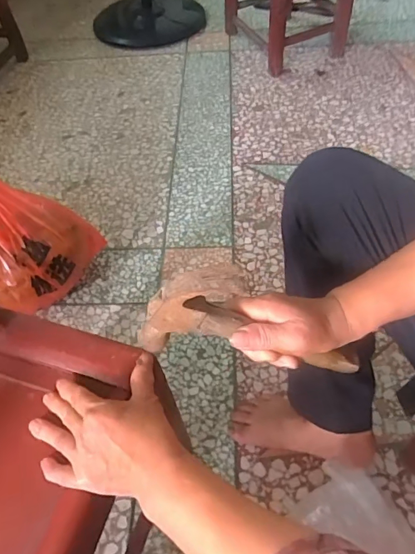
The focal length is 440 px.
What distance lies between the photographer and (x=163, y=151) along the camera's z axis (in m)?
1.17

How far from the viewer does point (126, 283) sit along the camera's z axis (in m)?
0.92

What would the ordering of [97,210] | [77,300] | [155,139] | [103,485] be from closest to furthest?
1. [103,485]
2. [77,300]
3. [97,210]
4. [155,139]

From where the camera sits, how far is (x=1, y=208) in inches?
29.63

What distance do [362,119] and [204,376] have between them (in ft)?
2.79

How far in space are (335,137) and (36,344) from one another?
0.98 metres

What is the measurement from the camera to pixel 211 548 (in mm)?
314

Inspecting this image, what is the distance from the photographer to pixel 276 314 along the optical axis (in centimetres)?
40.1

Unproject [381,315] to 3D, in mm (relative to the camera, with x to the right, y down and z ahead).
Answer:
(161, 35, 416)

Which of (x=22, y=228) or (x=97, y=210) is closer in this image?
(x=22, y=228)

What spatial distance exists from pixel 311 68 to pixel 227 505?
1357 millimetres

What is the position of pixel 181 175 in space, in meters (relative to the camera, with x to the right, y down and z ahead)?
(-0.071, -0.266, 1.105)

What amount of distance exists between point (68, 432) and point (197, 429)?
36.2 centimetres

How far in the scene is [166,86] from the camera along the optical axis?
4.352 ft

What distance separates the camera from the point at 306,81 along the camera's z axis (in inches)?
51.55

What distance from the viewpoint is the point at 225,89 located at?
131.0 centimetres

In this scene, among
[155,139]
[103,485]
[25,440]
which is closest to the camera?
[103,485]

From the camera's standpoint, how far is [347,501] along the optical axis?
1.773ft

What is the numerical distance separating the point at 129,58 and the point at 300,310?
133.3cm

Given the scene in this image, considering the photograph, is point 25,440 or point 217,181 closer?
point 25,440

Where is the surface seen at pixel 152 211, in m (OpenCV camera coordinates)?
(-0.136, -0.161, 1.041)

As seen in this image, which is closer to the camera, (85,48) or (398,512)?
(398,512)

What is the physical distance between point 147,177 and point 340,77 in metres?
0.71
